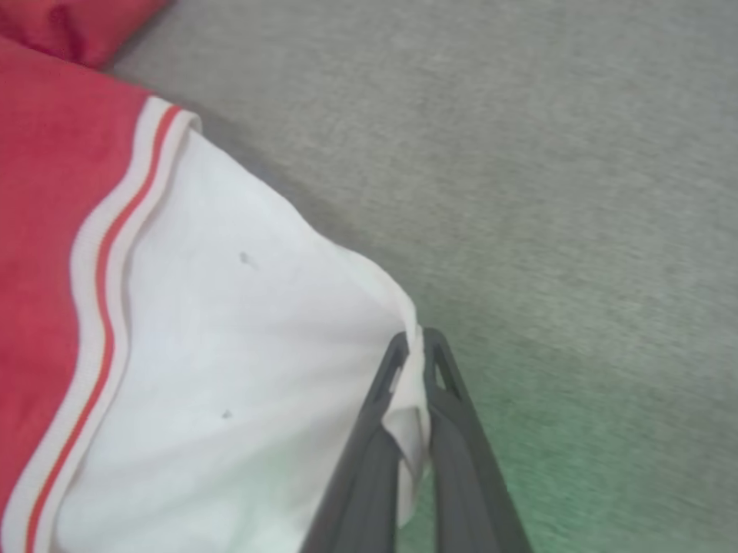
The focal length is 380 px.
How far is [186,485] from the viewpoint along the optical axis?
108mm

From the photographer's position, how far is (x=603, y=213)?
0.117 metres

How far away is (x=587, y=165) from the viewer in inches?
4.78

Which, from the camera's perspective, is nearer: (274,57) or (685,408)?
(685,408)

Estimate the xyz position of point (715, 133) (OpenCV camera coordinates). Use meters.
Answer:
(0.122, -0.051, 0.120)

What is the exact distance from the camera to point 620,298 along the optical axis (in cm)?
11.0

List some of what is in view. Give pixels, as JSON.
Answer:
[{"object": "sleeve", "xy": [224, 306]}]

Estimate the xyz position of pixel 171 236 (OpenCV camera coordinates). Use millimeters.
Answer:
(-58, -12, 117)

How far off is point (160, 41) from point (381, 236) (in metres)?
0.121

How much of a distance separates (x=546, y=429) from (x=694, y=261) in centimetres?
7.2

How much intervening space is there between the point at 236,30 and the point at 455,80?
0.088 metres

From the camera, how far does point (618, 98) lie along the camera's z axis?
0.127 metres

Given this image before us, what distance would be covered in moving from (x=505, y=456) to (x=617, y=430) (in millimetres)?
34

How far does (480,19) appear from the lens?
141 millimetres

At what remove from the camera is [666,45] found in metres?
0.131

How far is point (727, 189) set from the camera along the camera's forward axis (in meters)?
0.114

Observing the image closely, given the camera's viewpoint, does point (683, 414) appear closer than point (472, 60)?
Yes

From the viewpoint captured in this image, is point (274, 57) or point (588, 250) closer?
point (588, 250)
